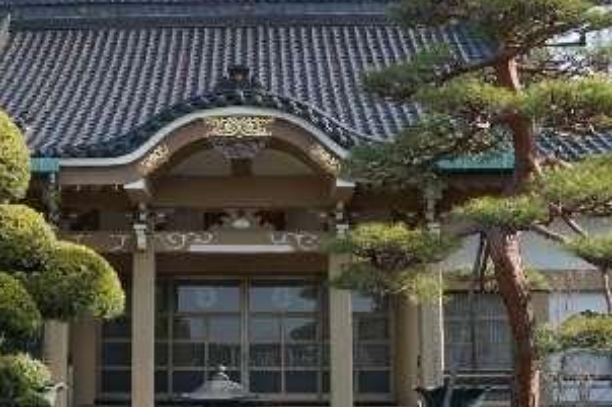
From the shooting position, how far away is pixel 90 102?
2006 cm

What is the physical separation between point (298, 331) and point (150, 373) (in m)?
3.53

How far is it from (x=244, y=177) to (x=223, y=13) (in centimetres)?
766

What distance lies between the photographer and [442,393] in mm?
15094

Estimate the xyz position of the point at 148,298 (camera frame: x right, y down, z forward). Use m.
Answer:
(-2.37, 1.44, 16.52)

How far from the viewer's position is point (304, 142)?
16.3 m

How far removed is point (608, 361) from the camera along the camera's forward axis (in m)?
18.0

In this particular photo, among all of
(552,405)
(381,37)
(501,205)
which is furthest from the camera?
(381,37)

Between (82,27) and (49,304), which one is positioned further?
(82,27)

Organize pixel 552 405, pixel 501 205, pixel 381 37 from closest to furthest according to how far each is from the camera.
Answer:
pixel 501 205 → pixel 552 405 → pixel 381 37

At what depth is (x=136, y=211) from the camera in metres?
17.0

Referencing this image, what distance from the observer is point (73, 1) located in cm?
2407

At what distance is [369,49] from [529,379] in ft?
37.6

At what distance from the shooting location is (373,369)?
18867mm

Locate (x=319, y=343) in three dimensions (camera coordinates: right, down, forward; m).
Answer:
(0.21, 2.40, 19.05)

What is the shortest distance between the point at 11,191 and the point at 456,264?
7408 mm

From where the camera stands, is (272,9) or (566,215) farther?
(272,9)

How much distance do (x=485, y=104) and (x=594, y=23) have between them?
4.81 feet

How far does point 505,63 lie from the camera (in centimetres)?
1348

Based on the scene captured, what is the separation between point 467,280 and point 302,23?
8.95m

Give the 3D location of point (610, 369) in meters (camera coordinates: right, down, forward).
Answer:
(4.73, 2.59, 17.85)

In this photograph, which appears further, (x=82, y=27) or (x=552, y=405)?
(x=82, y=27)

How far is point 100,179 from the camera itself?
53.0 ft
